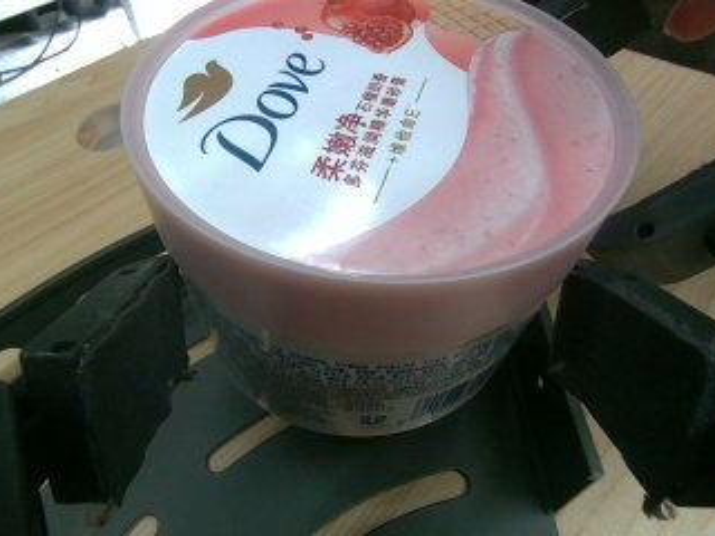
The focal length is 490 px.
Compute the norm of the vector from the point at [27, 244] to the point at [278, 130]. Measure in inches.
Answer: ~8 inches
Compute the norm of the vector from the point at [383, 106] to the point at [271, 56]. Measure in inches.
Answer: ~1 inch
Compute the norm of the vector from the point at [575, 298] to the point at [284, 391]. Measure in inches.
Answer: ~2 inches
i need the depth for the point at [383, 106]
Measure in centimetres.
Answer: ~8 centimetres
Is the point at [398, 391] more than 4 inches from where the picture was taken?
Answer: no
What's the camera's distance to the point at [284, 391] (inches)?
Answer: ~4 inches
